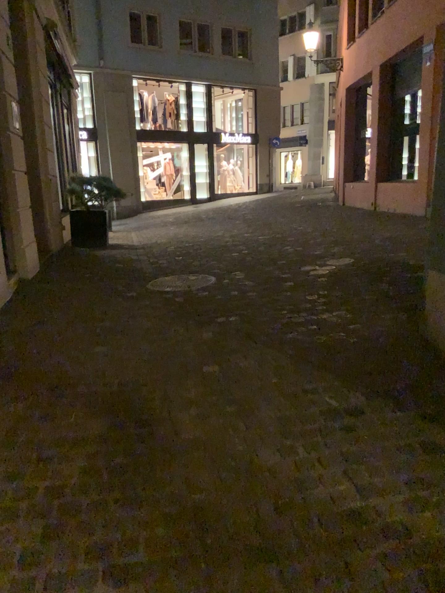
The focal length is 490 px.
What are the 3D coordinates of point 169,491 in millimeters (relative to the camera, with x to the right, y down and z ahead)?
(-203, 781, 1915)

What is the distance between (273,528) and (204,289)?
2927 mm

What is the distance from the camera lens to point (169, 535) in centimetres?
170

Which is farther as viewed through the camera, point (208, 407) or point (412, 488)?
point (208, 407)

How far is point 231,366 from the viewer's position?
2.91 m

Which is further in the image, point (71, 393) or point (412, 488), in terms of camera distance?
point (71, 393)

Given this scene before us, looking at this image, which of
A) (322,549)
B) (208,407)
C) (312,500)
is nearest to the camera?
(322,549)

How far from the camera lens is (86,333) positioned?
136 inches

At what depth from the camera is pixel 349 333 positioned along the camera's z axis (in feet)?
10.6

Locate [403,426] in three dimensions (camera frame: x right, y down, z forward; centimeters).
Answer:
(84, 63, 227)

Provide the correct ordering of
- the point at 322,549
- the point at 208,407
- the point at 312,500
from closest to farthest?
the point at 322,549 → the point at 312,500 → the point at 208,407

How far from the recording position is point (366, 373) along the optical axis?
2736mm

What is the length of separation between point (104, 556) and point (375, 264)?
3.91 meters

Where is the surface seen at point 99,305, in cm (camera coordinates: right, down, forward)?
(-102, 13, 411)

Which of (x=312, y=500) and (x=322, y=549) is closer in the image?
(x=322, y=549)

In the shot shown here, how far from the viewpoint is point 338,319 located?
3.49 meters

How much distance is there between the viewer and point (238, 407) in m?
2.48

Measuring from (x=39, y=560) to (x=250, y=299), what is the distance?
2801mm

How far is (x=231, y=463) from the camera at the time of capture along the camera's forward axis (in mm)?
2074

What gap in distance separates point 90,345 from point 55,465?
4.24 ft

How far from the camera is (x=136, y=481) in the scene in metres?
1.96

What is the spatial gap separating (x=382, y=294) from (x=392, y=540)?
8.24 feet

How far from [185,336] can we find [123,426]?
115 cm
